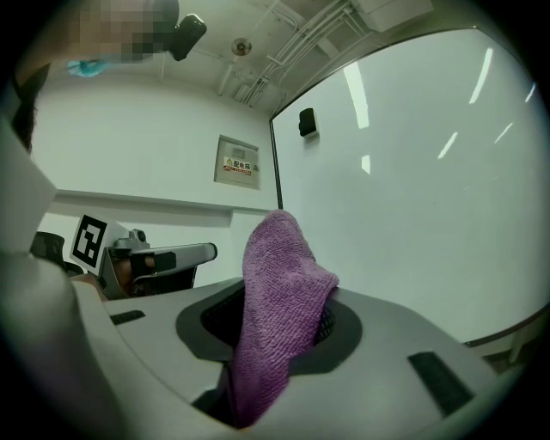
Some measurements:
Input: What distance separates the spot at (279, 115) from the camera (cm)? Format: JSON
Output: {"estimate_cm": 51.3}
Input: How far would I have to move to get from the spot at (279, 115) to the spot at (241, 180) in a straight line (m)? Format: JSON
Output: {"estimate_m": 0.772}
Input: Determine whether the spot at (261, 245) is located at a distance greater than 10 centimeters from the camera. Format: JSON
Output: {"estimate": false}
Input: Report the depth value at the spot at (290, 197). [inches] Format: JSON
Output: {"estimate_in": 16.6}
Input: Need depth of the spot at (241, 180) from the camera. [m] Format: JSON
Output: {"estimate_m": 1.203}
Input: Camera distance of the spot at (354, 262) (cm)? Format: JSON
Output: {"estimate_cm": 25.9}
